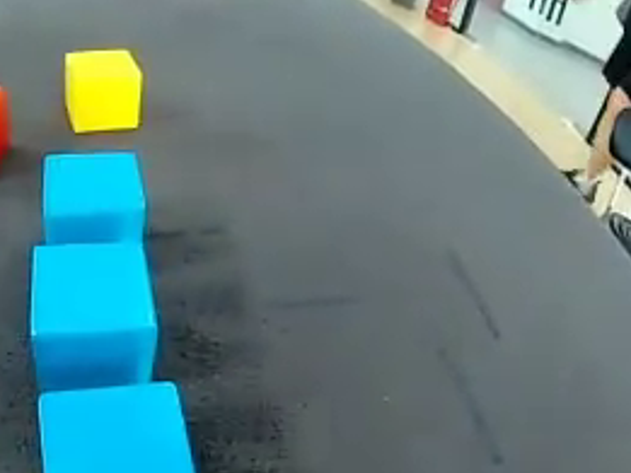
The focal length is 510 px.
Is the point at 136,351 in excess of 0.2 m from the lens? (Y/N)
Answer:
N
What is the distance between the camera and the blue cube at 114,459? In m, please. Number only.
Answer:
0.082
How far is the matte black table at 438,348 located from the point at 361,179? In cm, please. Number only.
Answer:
9.5
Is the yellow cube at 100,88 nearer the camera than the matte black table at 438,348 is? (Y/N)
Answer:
N
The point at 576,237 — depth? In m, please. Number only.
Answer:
0.282
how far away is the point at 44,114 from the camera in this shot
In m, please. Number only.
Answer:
0.216
